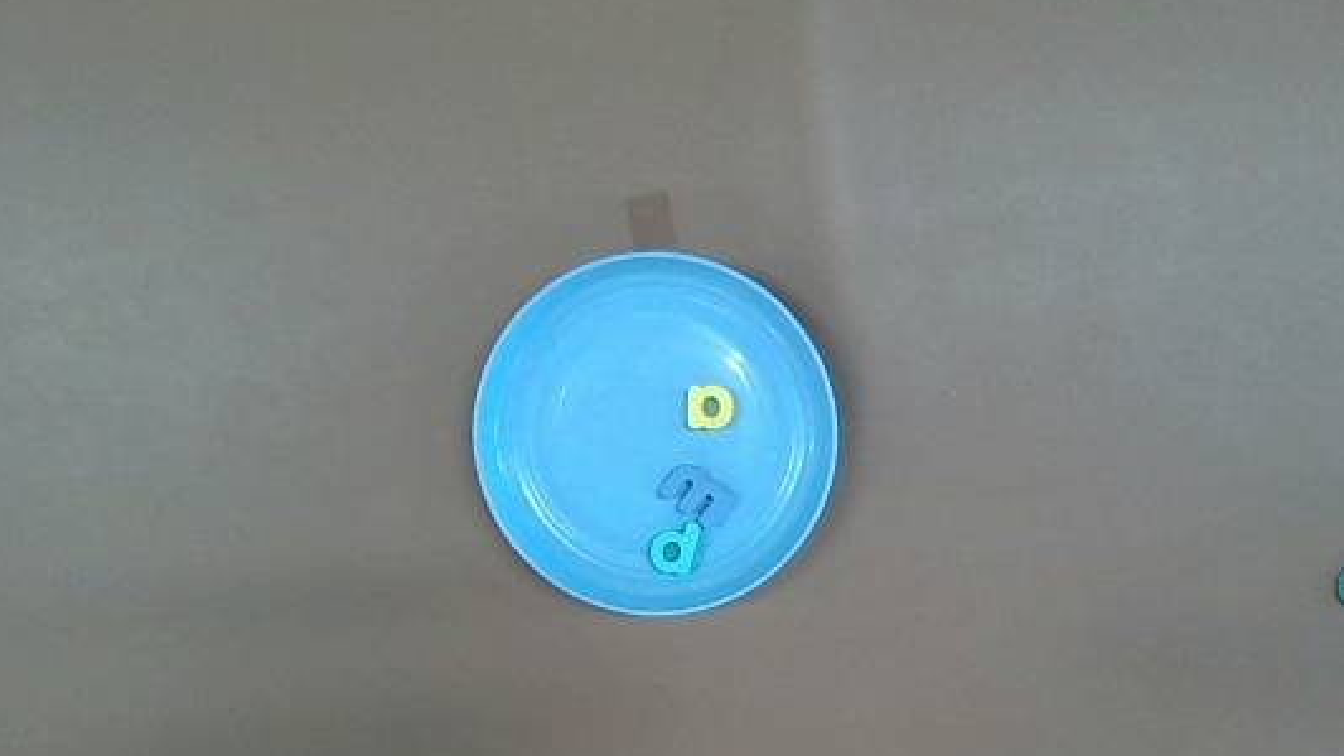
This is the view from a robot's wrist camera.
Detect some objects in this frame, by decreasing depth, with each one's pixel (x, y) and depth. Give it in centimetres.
- teal letter: [674, 553]; 55.3 cm
- blue letter: [697, 495]; 55.0 cm
- blue plate: [654, 432]; 54.7 cm
- yellow letter: [709, 406]; 54.4 cm
- brown tape piece: [651, 223]; 53.5 cm

